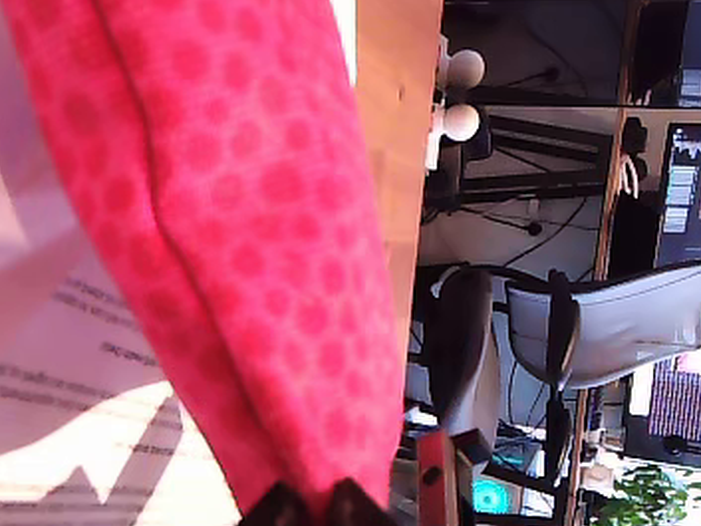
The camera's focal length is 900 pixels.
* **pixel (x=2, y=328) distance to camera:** 19.4 cm
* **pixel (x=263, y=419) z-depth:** 12.6 cm
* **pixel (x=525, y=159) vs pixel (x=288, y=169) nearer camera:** pixel (x=288, y=169)
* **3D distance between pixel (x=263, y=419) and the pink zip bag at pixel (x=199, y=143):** 3.9 cm
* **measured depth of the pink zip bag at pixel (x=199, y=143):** 12.2 cm
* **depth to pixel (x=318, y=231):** 13.0 cm
